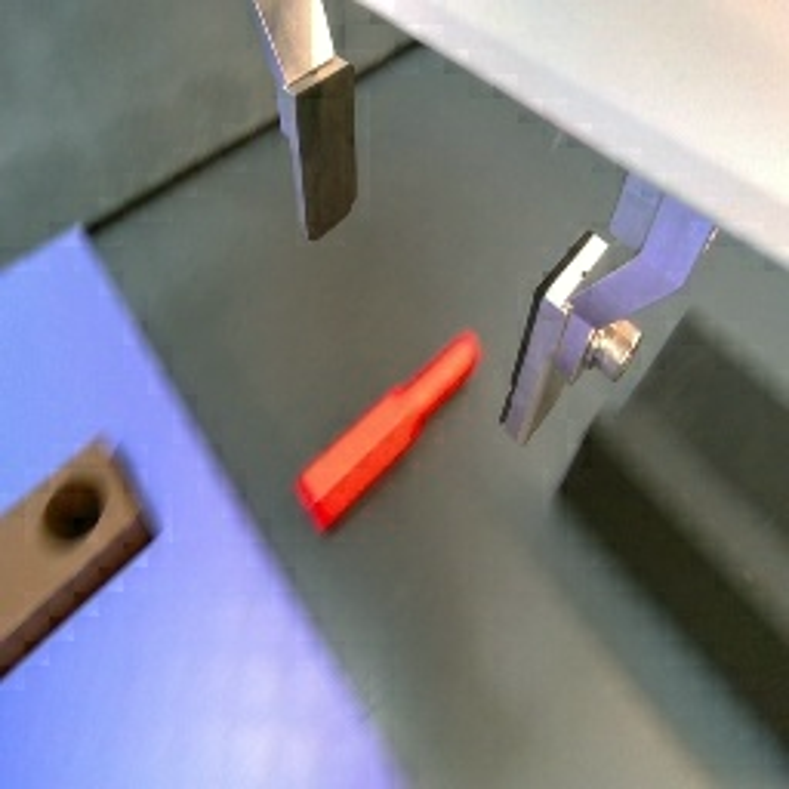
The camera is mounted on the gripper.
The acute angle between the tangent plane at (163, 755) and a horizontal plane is 0°.
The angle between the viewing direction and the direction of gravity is 35°.
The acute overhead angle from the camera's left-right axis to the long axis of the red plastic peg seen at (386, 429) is 44°.
